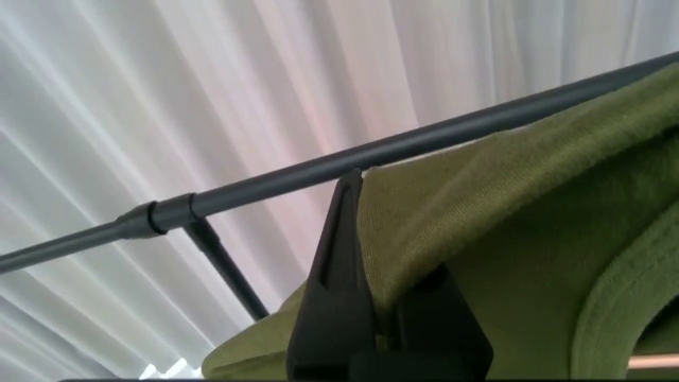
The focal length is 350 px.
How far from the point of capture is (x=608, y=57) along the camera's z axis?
0.894m

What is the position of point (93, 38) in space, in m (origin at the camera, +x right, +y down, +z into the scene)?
(-0.585, -0.374, 0.824)

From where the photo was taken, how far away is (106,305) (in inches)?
51.70

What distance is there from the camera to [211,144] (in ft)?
3.249

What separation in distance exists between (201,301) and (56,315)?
549mm

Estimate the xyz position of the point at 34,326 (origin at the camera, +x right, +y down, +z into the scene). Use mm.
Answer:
(-1180, 526, 1338)

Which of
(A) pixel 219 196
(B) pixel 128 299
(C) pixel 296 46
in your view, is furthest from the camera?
(B) pixel 128 299

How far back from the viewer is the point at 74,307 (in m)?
1.306

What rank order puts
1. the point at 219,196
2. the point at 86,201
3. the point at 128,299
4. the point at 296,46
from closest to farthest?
the point at 219,196
the point at 296,46
the point at 86,201
the point at 128,299

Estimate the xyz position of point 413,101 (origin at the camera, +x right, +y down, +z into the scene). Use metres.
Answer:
(0.211, -0.246, 0.923)

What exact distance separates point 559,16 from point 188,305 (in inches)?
59.56

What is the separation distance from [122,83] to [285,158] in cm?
46.6

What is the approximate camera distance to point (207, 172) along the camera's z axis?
1.028 meters

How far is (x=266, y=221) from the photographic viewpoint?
117.1 centimetres

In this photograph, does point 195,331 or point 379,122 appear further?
point 195,331

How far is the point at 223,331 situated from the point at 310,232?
655 millimetres

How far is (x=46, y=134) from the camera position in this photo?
3.145 feet

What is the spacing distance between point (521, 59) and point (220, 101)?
79.7 cm

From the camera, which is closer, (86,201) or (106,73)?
(106,73)

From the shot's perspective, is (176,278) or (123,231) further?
(176,278)

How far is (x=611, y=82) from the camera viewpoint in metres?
0.281

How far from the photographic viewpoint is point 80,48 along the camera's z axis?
0.836 meters

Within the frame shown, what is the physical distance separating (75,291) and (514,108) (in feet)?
5.050
